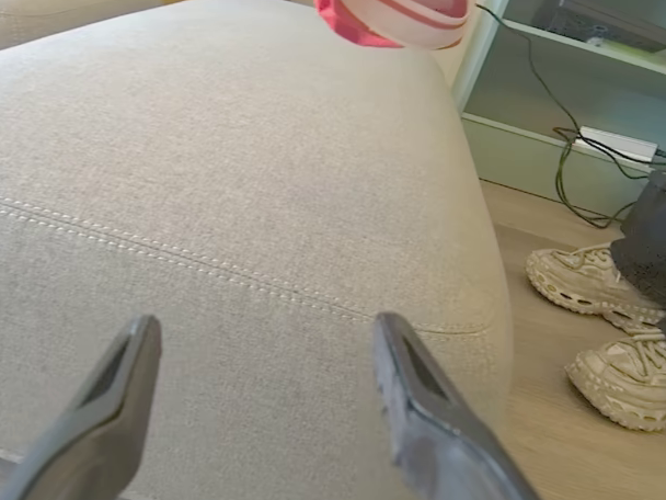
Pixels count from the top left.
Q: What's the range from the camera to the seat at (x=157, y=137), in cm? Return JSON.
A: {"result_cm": 39.7}
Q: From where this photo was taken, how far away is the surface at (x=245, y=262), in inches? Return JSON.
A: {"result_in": 13.4}
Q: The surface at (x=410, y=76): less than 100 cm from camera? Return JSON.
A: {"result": true}
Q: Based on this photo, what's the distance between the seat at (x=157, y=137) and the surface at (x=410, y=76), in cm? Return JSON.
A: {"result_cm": 45.6}
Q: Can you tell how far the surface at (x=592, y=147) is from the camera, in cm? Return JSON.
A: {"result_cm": 156.3}
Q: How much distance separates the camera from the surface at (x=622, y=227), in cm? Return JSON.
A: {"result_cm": 156.9}
